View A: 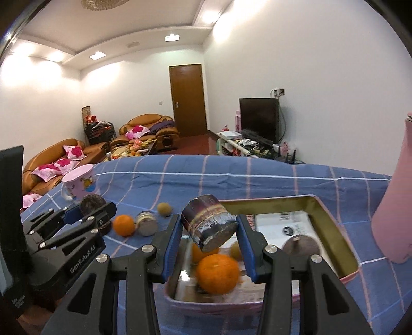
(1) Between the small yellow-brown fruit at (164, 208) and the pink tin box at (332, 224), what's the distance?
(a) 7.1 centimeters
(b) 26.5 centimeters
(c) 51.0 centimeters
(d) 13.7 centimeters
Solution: (b)
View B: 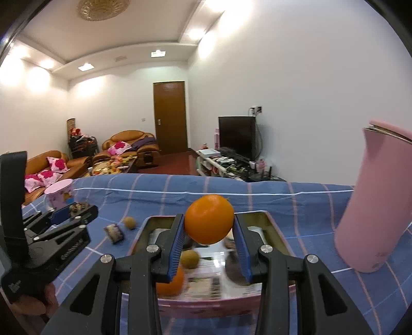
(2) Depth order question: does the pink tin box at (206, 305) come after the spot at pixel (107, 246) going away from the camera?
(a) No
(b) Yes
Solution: (a)
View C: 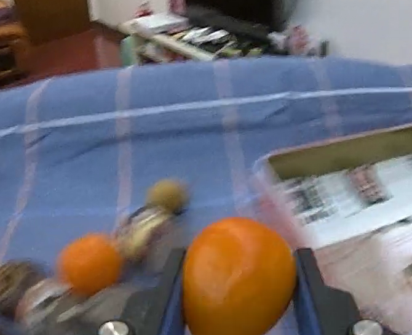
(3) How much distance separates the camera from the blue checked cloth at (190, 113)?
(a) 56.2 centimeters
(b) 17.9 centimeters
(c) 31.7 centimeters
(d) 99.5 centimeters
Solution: (c)
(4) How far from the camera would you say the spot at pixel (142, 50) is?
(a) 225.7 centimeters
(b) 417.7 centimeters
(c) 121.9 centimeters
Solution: (a)
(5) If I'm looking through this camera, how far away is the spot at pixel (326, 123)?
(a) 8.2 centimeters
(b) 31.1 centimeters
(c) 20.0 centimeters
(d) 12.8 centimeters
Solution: (b)
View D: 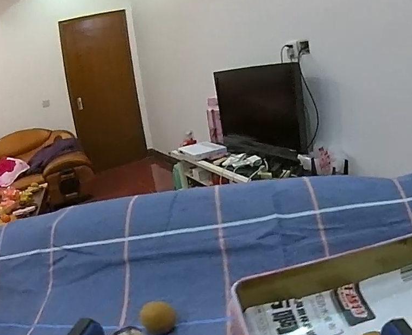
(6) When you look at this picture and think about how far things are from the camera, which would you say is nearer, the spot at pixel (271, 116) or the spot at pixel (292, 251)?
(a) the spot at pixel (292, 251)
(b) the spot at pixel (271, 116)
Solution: (a)
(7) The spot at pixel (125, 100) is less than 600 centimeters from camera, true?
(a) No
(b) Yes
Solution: (b)
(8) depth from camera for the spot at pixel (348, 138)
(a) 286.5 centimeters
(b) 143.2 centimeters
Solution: (b)
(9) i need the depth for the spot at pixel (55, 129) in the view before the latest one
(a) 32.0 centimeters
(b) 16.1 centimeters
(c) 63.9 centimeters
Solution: (a)
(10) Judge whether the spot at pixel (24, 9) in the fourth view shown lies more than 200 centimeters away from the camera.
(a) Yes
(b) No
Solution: (a)
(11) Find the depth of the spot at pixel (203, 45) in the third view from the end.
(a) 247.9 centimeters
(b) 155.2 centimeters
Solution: (a)
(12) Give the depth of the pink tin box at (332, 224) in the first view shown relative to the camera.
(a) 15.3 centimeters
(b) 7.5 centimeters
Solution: (a)
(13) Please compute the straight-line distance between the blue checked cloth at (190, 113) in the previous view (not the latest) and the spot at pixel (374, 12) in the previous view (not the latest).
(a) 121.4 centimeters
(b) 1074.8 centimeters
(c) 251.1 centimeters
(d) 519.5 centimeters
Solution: (a)
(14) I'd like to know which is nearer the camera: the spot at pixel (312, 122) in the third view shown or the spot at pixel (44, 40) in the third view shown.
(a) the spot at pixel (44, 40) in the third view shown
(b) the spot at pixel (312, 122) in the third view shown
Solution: (b)
